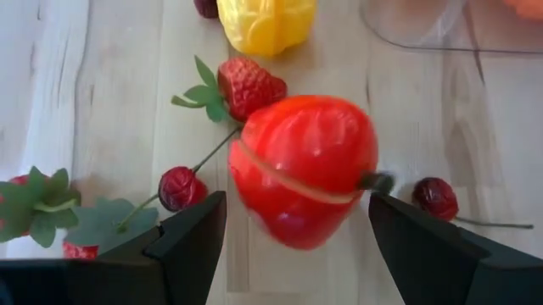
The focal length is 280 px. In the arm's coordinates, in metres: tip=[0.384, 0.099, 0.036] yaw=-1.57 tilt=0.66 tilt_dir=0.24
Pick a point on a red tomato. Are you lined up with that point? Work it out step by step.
Red tomato: at (308, 136)
Spot straight below the gripper: (299, 203)
Gap right in the image ~ 0.007 m
Gap up in the image ~ 0.018 m
Image right, in the arm's axes = (cos(yaw), sin(yaw)) = (cos(-1.57), sin(-1.57)) = (0.001, -1.000)
Image up, in the arm's axes = (-sin(yaw), cos(yaw)) = (1.000, 0.001)
Move = gap right * image right + gap up * image up = 0.007 * (0.001, -1.000) + 0.018 * (1.000, 0.001) = (0.018, -0.007) m
Goal = tip + move = (0.384, 0.099) + (0.018, -0.007) = (0.402, 0.092) m
Distance to move = sqrt(0.018**2 + (-0.007)**2) = 0.019 m
Lined up (within 0.02 m)? 0.019 < 0.02, so yes
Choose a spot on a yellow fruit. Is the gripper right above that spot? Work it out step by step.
Yellow fruit: at (266, 24)
Spot straight below the gripper: (299, 203)
Gap right in the image ~ -0.011 m
Gap up in the image ~ 0.079 m
Image right, in the arm's axes = (cos(yaw), sin(yaw)) = (cos(-1.57), sin(-1.57)) = (0.001, -1.000)
Image up, in the arm's axes = (-sin(yaw), cos(yaw)) = (1.000, 0.001)
Move = gap right * image right + gap up * image up = -0.011 * (0.001, -1.000) + 0.079 * (1.000, 0.001) = (0.079, 0.011) m
Goal = tip + move = (0.384, 0.099) + (0.079, 0.011) = (0.463, 0.110) m
Distance to move = sqrt(0.079**2 + 0.011**2) = 0.080 m
Lined up (within 0.02 m)? 0.080 >= 0.02, so no
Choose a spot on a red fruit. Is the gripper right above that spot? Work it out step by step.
Red fruit: at (181, 190)
Spot straight below the gripper: (299, 203)
Gap right in the image ~ -0.057 m
Gap up in the image ~ 0.009 m
Image right, in the arm's axes = (cos(yaw), sin(yaw)) = (cos(-1.57), sin(-1.57)) = (0.001, -1.000)
Image up, in the arm's axes = (-sin(yaw), cos(yaw)) = (1.000, 0.001)
Move = gap right * image right + gap up * image up = -0.057 * (0.001, -1.000) + 0.009 * (1.000, 0.001) = (0.009, 0.057) m
Goal = tip + move = (0.384, 0.099) + (0.009, 0.057) = (0.393, 0.156) m
Distance to move = sqrt(0.009**2 + 0.057**2) = 0.058 m
Lined up (within 0.02 m)? 0.058 >= 0.02, so no
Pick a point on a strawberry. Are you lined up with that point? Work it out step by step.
Strawberry: at (246, 87)
Spot straight below the gripper: (299, 203)
Gap right in the image ~ -0.022 m
Gap up in the image ~ 0.054 m
Image right, in the arm's axes = (cos(yaw), sin(yaw)) = (cos(-1.57), sin(-1.57)) = (0.001, -1.000)
Image up, in the arm's axes = (-sin(yaw), cos(yaw)) = (1.000, 0.001)
Move = gap right * image right + gap up * image up = -0.022 * (0.001, -1.000) + 0.054 * (1.000, 0.001) = (0.054, 0.022) m
Goal = tip + move = (0.384, 0.099) + (0.054, 0.022) = (0.438, 0.121) m
Distance to move = sqrt(0.054**2 + 0.022**2) = 0.058 m
Lined up (within 0.02 m)? 0.058 >= 0.02, so no
